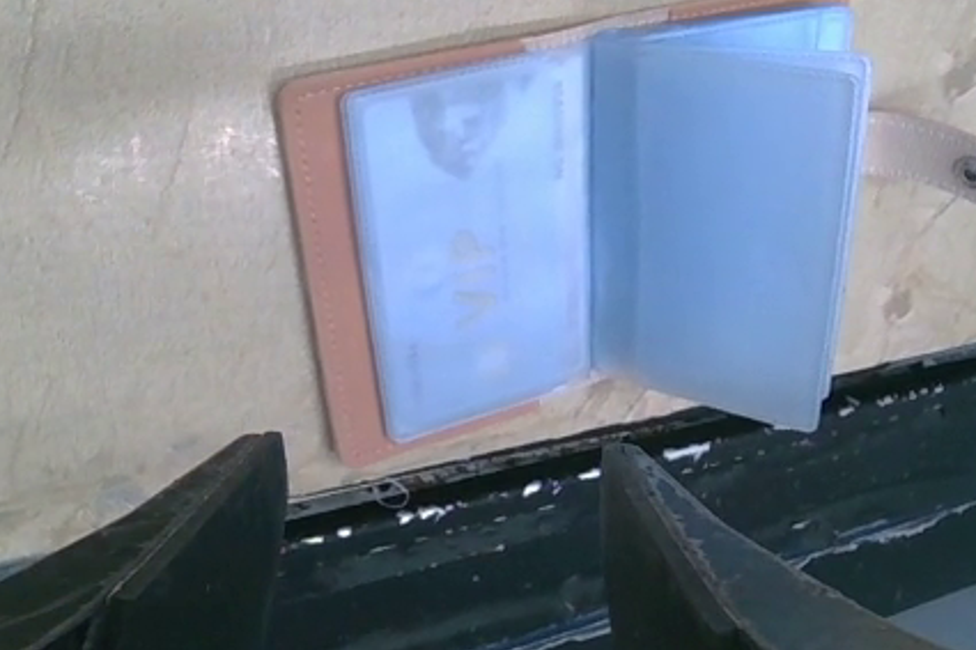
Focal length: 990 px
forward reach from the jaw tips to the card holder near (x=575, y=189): 0.105 meters
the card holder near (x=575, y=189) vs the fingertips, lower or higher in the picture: higher
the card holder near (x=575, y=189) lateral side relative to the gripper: right
